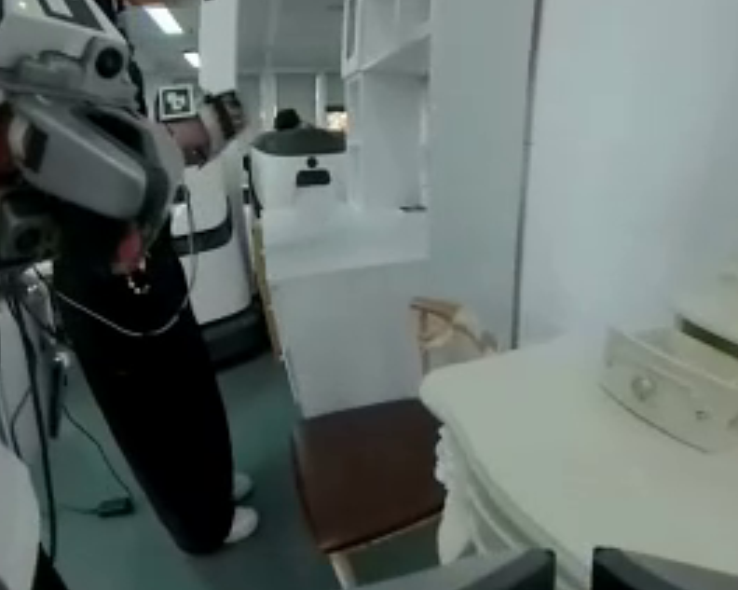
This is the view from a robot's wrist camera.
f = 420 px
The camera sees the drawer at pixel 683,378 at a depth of 0.336 m.
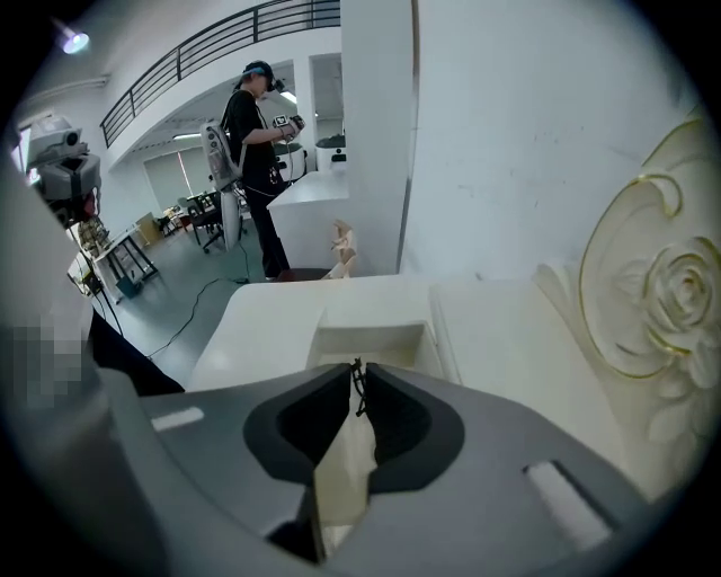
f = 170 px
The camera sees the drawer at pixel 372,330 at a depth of 0.160 m.
